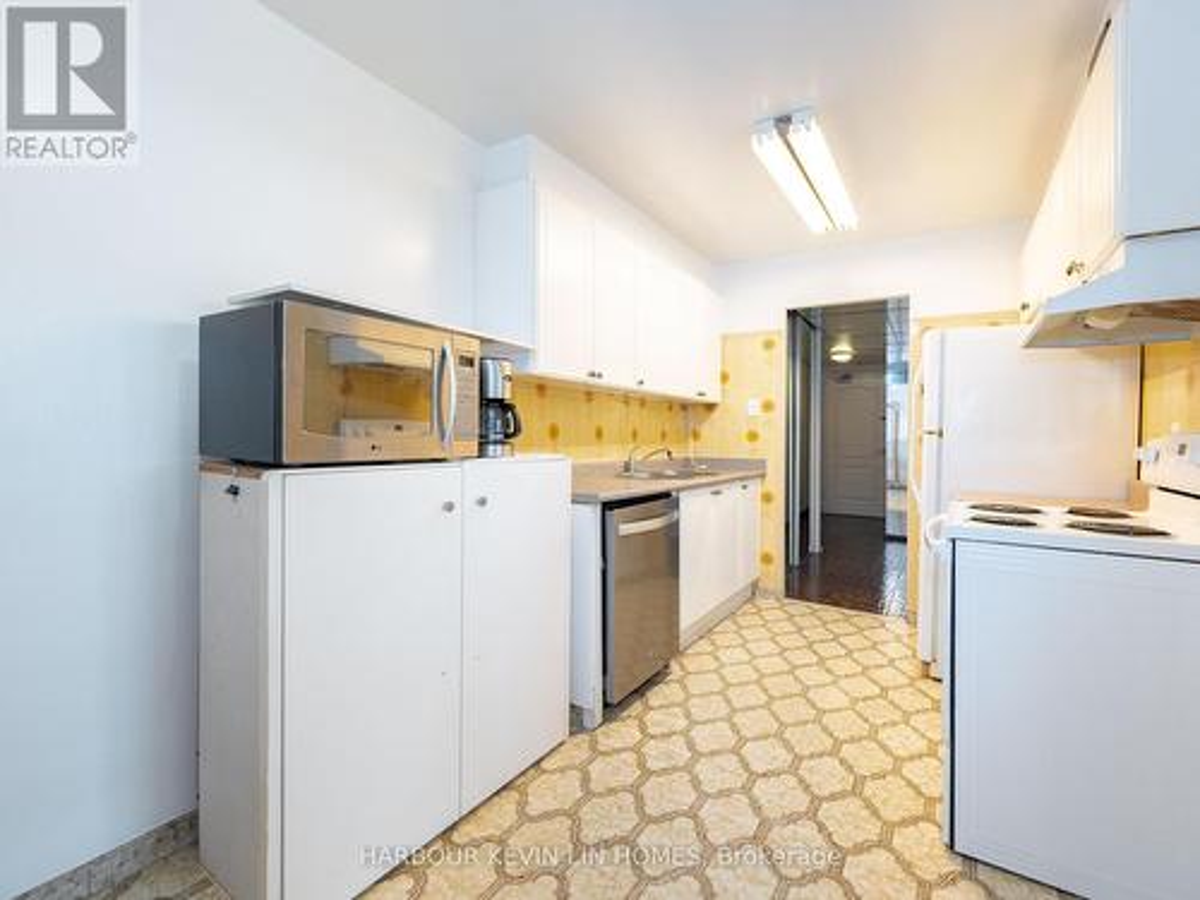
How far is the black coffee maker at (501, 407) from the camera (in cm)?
183.2
